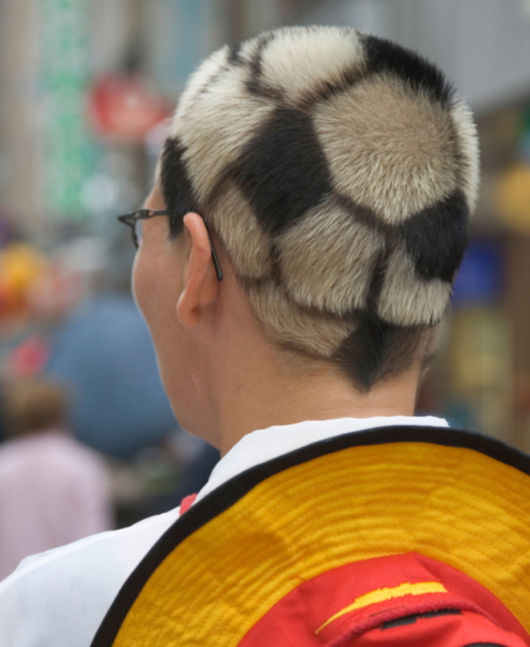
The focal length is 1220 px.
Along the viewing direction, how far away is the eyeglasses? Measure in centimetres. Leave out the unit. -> 65.5
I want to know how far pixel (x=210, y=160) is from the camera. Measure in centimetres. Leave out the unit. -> 60.6
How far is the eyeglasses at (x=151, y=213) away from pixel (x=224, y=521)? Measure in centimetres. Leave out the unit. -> 18.7
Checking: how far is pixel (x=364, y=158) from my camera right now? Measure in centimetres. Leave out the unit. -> 59.7
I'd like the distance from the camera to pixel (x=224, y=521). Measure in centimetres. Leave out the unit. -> 54.9
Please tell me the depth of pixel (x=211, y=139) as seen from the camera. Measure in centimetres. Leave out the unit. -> 60.8
